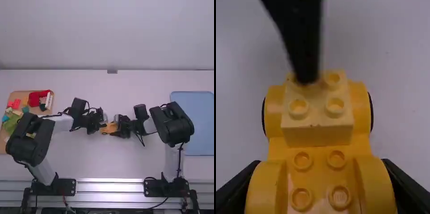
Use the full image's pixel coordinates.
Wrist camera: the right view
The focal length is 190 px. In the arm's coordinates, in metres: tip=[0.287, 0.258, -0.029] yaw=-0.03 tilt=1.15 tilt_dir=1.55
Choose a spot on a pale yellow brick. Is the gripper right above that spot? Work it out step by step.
Pale yellow brick: pixel (317, 135)
Going straight down, the gripper lands at: (323, 170)
Error right in the image ≈ -0.002 m
Error up in the image ≈ 0.007 m
Image right, in the arm's axes = (cos(yaw), sin(yaw)) = (cos(-0.03), sin(-0.03)) = (1.000, -0.030)
Image up, in the arm's axes = (-sin(yaw), cos(yaw)) = (0.030, 1.000)
Move = error right × image right + error up × image up = -0.002 × (1.000, -0.030) + 0.007 × (0.030, 1.000) = (-0.002, 0.007) m
Target = tip + move = (0.287, 0.258) + (-0.002, 0.007) = (0.285, 0.265) m
Length of the move = √((-0.002)² + 0.007²) = 0.007 m
Lined up (within 0.02 m)? 0.007 < 0.02, so yes
